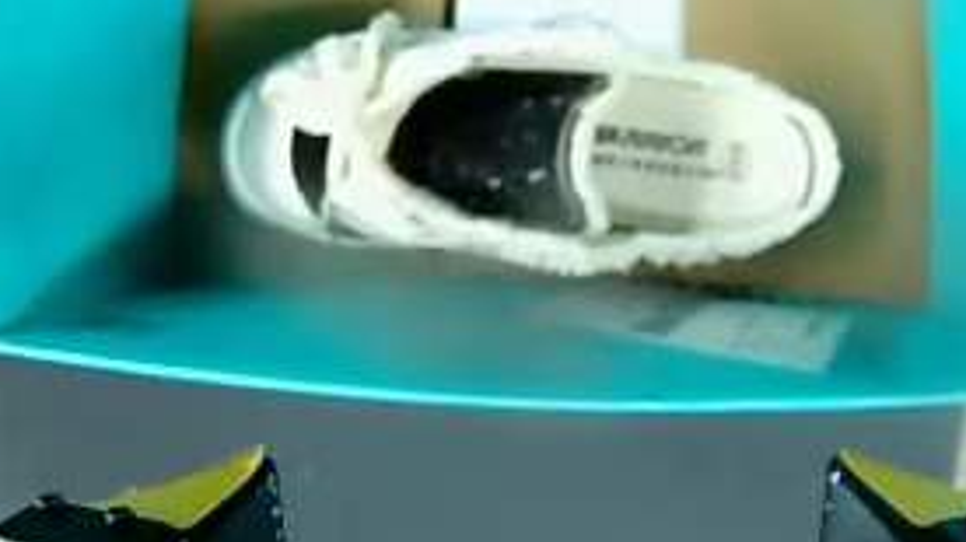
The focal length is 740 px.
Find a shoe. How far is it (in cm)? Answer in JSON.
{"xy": [551, 148], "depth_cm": 25.7}
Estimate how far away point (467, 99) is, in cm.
27.9
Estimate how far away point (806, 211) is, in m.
0.298
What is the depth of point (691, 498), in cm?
35.1
